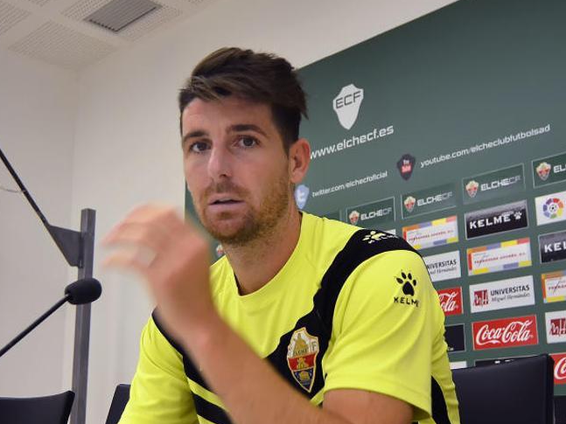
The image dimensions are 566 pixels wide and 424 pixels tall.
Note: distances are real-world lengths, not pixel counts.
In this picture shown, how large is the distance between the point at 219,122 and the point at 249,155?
0.27 ft

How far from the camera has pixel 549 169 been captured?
2668 mm

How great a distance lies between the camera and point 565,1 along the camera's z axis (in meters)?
2.77

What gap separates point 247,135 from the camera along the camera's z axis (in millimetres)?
1407

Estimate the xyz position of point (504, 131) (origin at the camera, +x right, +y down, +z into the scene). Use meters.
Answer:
(0.81, -0.29, 2.82)

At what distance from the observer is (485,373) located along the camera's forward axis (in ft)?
4.60

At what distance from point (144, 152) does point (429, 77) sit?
1.87 meters

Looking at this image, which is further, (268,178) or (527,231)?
(527,231)

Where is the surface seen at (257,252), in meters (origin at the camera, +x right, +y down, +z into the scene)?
(-0.05, 0.07, 1.42)

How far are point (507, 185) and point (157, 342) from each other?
1.66m

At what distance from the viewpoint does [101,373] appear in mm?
4225

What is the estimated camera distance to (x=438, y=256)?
2.95 metres

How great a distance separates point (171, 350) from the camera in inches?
60.0

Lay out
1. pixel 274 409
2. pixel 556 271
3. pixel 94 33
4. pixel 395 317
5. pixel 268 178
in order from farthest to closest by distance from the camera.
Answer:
1. pixel 94 33
2. pixel 556 271
3. pixel 268 178
4. pixel 395 317
5. pixel 274 409

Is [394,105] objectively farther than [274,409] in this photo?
Yes

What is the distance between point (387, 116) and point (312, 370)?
2.08m

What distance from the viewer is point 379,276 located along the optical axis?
3.99 ft

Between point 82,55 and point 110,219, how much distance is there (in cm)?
109

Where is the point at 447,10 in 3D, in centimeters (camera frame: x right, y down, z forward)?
(66, -81, 310)

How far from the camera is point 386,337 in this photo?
3.73 ft

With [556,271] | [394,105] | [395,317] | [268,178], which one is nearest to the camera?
[395,317]

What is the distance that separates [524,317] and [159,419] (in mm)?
1566

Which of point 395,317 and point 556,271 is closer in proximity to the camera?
point 395,317
